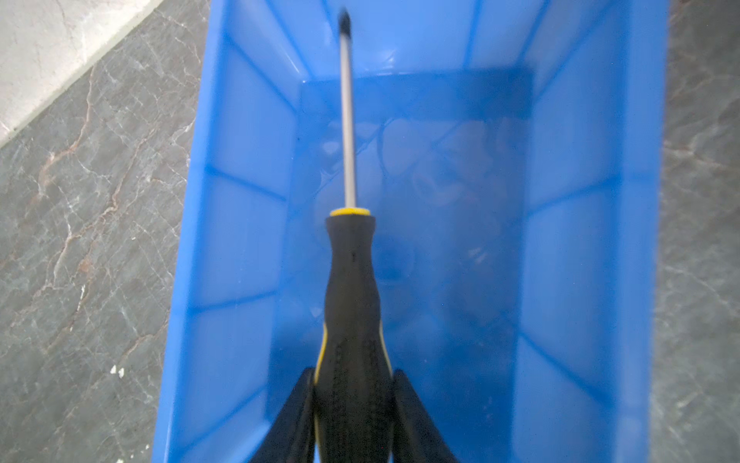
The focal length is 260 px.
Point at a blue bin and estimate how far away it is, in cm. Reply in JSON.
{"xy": [510, 97], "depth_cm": 11.9}
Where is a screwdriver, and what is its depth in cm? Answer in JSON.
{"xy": [353, 375], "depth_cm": 7.2}
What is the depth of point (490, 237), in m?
0.117
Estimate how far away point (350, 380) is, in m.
0.072
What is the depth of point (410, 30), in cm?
11.2
